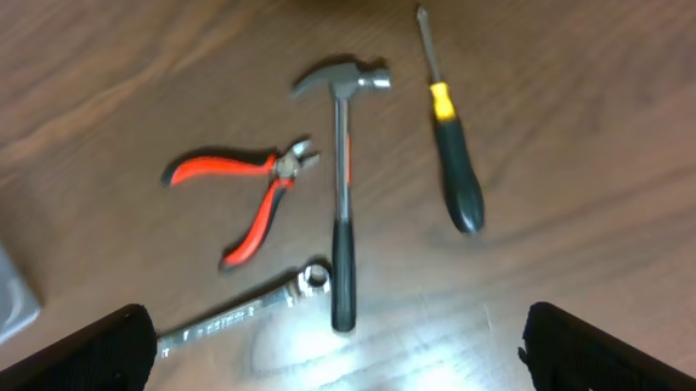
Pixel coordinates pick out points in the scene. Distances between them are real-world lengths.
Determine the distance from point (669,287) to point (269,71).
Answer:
around 30.9 cm
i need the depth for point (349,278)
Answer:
around 27.4 cm
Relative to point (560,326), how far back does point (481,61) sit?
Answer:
around 17.7 cm
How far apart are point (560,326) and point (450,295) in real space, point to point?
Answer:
around 20.4 cm
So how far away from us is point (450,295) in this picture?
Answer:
around 28.1 cm
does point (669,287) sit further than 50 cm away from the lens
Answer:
nope
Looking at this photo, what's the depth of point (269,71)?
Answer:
around 26.5 cm
